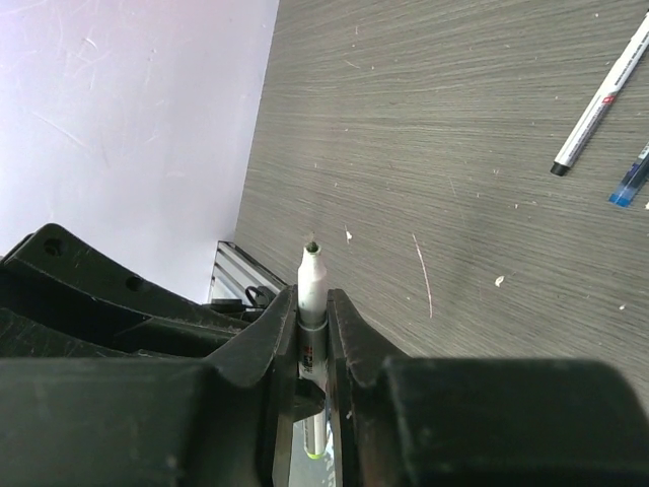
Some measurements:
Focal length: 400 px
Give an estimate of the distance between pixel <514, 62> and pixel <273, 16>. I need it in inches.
20 inches
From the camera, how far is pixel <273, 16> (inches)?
27 inches
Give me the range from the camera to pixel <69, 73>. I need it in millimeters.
582 millimeters
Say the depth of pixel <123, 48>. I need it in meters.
0.61 meters
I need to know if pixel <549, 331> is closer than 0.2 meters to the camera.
no
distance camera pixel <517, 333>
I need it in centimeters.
29 centimeters
